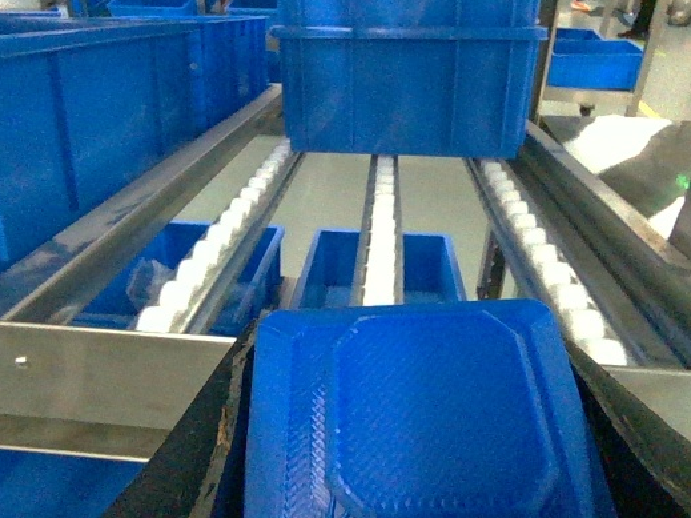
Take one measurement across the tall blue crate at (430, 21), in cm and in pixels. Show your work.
Real span ~ 33.1 cm
Edges: (274, 21), (535, 21)
Apparent span = 535 - 274 = 261 px
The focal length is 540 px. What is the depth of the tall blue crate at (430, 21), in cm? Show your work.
Distance from the camera = focal length * real span / apparent span = 540 * 33.1 / 261 = 68.5 cm
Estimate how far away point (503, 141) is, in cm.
72.3
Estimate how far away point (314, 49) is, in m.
0.708
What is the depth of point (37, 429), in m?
0.332
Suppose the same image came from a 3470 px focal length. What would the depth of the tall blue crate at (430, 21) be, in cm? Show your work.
Distance from the camera = focal length * real span / apparent span = 3470 * 33.1 / 261 = 440.1 cm
